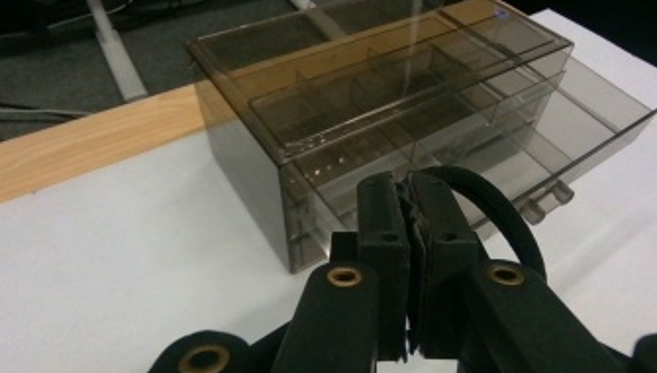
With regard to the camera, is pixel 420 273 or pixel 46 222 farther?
pixel 46 222

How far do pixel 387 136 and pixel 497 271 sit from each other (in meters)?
0.170

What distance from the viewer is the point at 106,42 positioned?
1.557 meters

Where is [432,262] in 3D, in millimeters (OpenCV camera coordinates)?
(19, 14, 77)

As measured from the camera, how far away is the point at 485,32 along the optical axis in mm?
341

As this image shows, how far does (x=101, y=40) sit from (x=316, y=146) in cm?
167.7

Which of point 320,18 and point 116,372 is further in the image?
point 320,18

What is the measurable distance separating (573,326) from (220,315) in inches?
9.47

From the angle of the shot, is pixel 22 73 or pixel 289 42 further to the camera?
pixel 22 73

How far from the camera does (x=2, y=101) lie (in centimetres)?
143.6

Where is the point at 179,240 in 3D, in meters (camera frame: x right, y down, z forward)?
(-0.103, 0.038, 0.304)

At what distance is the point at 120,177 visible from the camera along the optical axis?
1.118 ft

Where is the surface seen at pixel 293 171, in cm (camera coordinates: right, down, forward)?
(-1.7, -0.7, 21.3)

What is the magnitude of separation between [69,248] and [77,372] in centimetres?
8.8

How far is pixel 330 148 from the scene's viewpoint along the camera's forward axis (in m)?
0.221

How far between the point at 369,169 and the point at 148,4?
1934 mm

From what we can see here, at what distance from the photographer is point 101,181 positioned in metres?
0.338

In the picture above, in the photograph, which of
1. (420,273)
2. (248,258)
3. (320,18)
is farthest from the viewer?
(320,18)

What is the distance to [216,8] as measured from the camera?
1.847 m

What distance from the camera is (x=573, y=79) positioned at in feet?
0.958

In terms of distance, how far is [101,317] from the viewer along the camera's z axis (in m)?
0.267

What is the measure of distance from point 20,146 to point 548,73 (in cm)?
43.7

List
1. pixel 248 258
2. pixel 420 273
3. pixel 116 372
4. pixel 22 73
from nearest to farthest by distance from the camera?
1. pixel 420 273
2. pixel 116 372
3. pixel 248 258
4. pixel 22 73
